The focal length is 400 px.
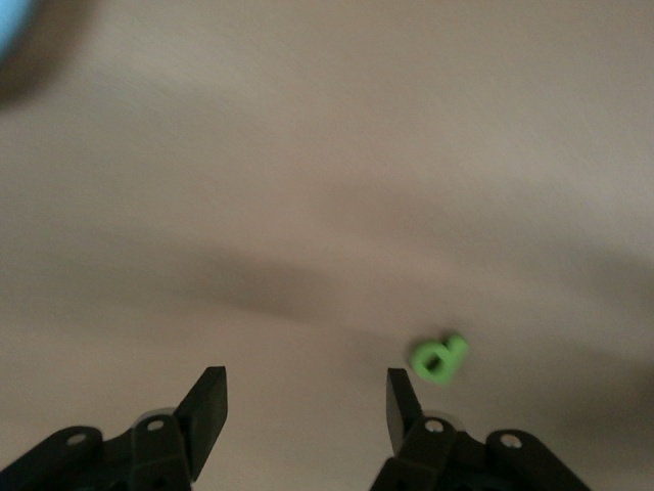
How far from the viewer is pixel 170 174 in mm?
215

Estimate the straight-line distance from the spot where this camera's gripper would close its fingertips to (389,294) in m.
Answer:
0.09

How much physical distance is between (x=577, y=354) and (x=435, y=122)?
164 mm

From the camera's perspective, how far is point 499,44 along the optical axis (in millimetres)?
194

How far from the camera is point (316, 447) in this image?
261mm

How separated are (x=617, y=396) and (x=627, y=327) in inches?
1.84

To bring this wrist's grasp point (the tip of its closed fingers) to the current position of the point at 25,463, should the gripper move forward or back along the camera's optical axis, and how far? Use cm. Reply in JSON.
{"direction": "back", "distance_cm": 6.9}

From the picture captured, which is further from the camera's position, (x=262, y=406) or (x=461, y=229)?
(x=262, y=406)

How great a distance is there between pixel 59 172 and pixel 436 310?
0.742 feet

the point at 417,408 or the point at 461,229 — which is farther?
the point at 461,229

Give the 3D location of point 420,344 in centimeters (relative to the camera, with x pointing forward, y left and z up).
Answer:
(23.9, -5.4, -5.7)

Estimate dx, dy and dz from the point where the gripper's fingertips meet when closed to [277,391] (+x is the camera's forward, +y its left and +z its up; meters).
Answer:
(0.086, 0.023, -0.027)

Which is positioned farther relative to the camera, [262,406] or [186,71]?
[262,406]

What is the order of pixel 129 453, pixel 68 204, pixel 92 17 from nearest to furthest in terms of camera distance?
1. pixel 129 453
2. pixel 92 17
3. pixel 68 204

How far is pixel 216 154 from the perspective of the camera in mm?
212

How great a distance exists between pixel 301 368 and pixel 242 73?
0.17 metres

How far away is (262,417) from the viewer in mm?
256

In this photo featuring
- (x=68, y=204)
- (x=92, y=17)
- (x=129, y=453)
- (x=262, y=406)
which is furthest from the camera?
(x=262, y=406)

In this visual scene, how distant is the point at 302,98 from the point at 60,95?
127mm

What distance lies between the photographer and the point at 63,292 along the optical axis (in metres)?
0.24

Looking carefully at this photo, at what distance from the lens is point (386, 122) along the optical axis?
8.07 inches

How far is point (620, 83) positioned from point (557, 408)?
0.19 meters

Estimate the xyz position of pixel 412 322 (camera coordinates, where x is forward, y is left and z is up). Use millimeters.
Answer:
(235, -49, -43)

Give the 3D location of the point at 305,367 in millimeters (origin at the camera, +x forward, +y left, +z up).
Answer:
(245, 16, -73)

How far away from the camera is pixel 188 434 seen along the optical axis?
11.8 cm

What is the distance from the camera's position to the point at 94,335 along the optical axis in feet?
0.80

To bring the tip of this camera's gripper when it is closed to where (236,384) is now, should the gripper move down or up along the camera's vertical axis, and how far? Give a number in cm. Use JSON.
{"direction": "down", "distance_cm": 2.3}
